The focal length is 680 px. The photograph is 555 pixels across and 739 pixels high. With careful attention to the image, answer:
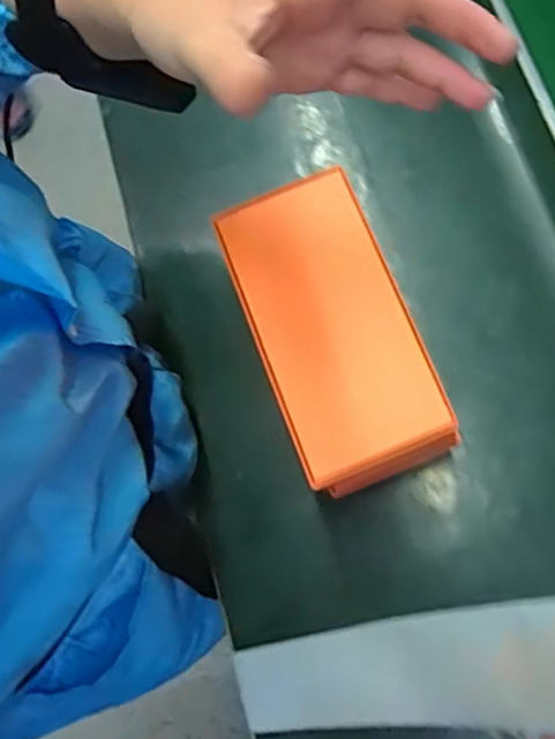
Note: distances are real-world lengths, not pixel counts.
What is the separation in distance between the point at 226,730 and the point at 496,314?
942mm

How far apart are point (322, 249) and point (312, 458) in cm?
12.8

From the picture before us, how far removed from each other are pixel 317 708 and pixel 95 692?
0.137 meters

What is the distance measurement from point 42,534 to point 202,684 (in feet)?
3.441

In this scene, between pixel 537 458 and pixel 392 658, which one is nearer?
pixel 392 658

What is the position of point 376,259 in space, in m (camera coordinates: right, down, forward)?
(0.061, -0.067, 0.411)

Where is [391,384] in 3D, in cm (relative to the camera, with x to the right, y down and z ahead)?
(6.7, 0.9, 39.5)

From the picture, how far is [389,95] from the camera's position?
1.003 feet

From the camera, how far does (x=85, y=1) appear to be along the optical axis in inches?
11.32

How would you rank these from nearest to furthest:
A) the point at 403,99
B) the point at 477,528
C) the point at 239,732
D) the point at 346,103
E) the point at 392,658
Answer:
the point at 403,99
the point at 392,658
the point at 477,528
the point at 346,103
the point at 239,732

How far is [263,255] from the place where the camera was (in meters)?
0.430

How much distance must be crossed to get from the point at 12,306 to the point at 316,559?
1.139 ft

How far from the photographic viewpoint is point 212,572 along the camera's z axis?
1.821ft

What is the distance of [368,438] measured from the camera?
38.9cm

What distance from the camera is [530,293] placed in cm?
55.4

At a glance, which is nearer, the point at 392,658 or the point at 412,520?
the point at 392,658

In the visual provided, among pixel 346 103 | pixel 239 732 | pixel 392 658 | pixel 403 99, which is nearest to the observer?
pixel 403 99

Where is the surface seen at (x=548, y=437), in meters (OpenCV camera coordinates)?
(0.219, 0.055, 0.532)

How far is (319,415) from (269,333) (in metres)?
0.060

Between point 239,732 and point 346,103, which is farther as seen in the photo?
point 239,732

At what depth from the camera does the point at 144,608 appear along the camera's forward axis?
17.72 inches

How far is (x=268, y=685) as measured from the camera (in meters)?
0.511

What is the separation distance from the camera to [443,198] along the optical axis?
0.584 m
